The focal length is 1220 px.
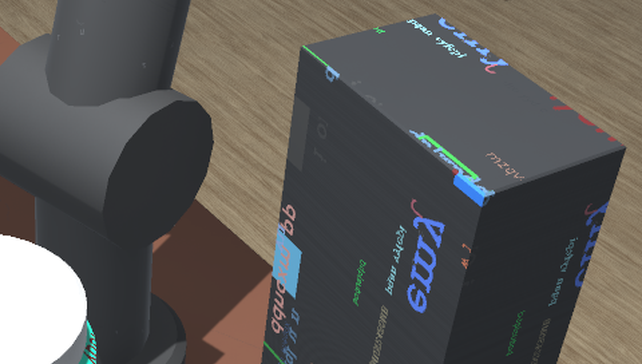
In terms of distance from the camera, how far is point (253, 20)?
260.3cm

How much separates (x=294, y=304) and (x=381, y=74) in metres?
0.106

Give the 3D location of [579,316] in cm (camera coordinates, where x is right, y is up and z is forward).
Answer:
(40.7, -21.2, 193.6)

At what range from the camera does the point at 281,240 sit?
461mm

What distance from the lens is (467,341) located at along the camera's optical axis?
39.6 cm

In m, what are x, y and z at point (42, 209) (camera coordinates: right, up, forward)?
(-0.101, -0.010, 0.440)

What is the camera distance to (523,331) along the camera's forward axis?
41.4cm

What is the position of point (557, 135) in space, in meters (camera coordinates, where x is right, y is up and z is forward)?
(0.074, 0.014, 0.387)

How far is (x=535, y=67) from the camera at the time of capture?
8.458 ft

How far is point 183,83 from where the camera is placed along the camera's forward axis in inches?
93.05

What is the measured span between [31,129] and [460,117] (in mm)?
146

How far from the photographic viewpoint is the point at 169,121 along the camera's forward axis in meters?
0.416

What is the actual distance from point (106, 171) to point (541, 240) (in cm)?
14.2

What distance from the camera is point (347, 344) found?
441 millimetres

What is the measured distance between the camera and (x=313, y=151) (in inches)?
16.78
